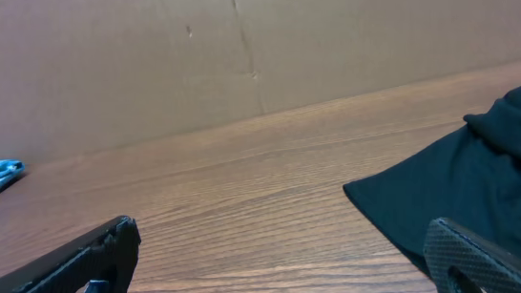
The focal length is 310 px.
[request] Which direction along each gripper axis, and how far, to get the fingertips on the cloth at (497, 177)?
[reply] 8.7 inches right / 4.5 inches down / 7.6 inches forward
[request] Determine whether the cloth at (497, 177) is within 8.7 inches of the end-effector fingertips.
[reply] no
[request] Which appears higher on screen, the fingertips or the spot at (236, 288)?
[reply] the fingertips
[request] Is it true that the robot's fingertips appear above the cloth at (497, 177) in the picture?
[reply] no
